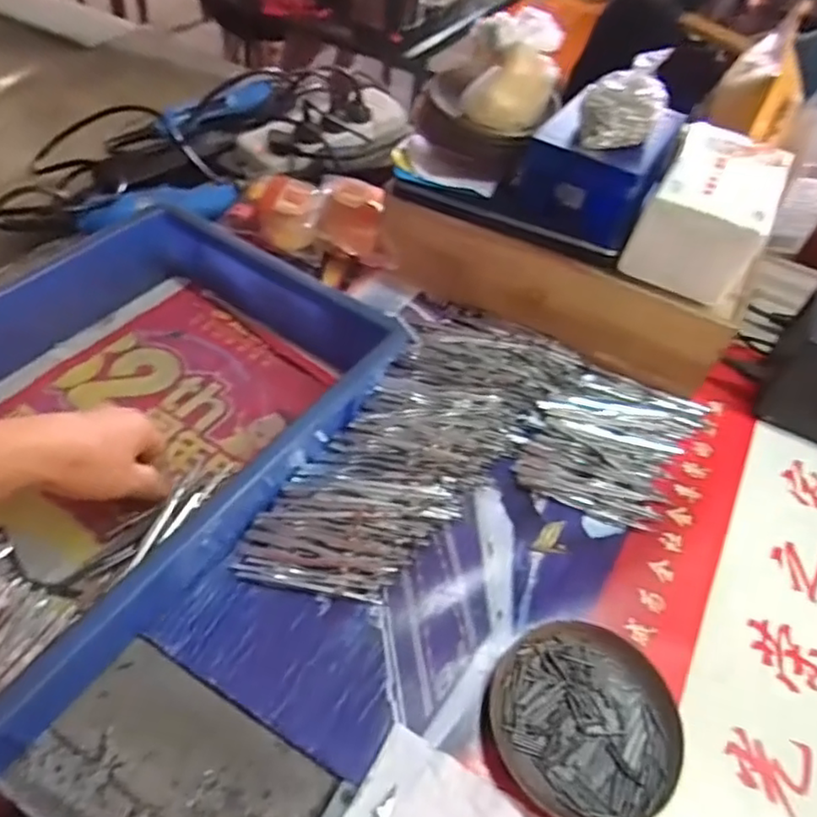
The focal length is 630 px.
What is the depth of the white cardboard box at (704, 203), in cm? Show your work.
Endpoints: (746, 136), (669, 293)
Actual span: about 14.7 cm
Span in pixels = sqrt((746 - 669)^2 + (293 - 136)^2) = 175 px
Depth = focal length * actual span / span in pixels = 630 * 14.7 / 175 = 52.9 cm
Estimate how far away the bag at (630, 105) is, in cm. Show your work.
Endpoints: (640, 53), (639, 145)
Actual span: about 7.1 cm
Span in pixels = sqrt((640 - 639)^2 + (145 - 53)^2) = 92 px
Depth = focal length * actual span / span in pixels = 630 * 7.1 / 92 = 48.6 cm
